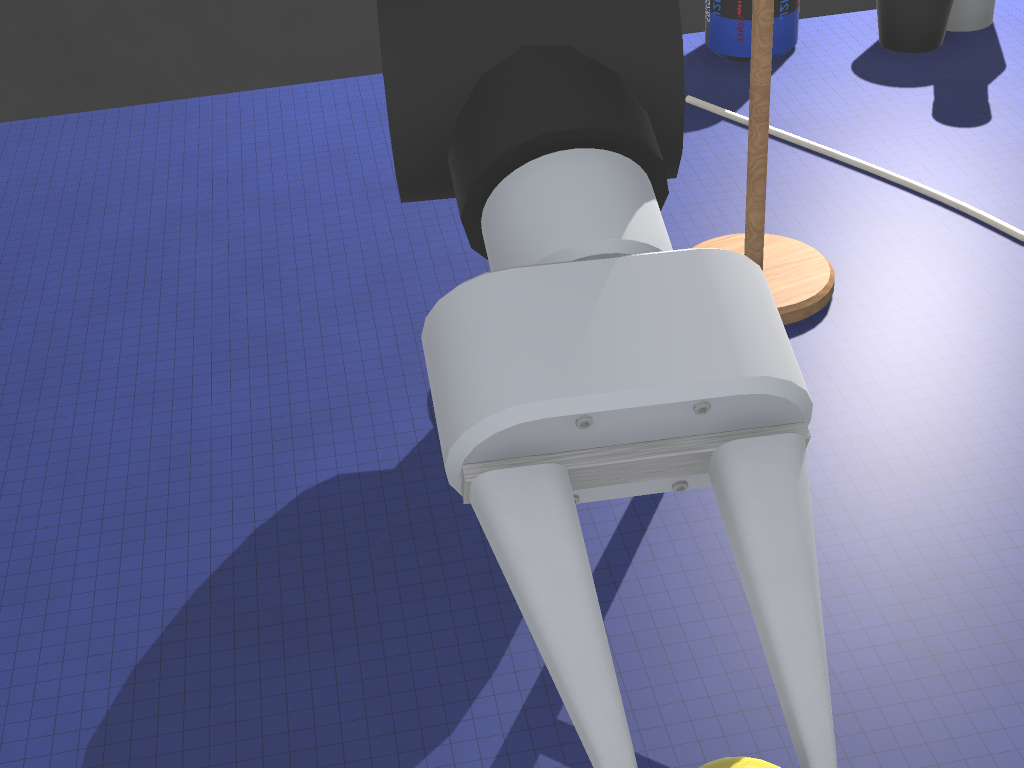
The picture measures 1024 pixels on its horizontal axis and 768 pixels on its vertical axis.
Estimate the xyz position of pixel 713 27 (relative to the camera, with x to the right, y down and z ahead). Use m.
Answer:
(0.175, -0.309, 1.203)

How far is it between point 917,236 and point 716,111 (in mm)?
242

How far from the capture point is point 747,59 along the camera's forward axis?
1201mm

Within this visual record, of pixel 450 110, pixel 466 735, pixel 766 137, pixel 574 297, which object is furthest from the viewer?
pixel 766 137

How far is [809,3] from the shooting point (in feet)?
5.38

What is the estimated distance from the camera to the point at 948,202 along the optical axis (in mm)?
965

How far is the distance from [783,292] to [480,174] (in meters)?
0.46

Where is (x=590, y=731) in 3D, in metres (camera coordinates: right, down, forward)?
(0.020, 0.087, 0.349)

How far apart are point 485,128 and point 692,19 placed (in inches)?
49.02

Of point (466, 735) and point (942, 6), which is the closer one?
point (466, 735)

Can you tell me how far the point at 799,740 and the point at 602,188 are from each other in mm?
175

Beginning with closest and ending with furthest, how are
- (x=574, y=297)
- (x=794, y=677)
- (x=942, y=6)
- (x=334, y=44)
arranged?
1. (x=794, y=677)
2. (x=574, y=297)
3. (x=942, y=6)
4. (x=334, y=44)

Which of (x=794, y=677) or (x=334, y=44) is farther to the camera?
(x=334, y=44)

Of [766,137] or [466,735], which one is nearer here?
[466,735]

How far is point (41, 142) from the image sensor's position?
116.2cm

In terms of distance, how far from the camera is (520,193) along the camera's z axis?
1.426ft

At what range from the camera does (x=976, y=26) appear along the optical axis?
1.23 m

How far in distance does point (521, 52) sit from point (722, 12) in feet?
2.56

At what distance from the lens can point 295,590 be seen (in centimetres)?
68.8

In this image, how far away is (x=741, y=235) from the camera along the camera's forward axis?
0.93m

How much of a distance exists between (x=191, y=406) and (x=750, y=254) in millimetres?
358

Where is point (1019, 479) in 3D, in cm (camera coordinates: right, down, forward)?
(26.4, 5.0, 72.2)

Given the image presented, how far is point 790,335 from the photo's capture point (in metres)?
0.85
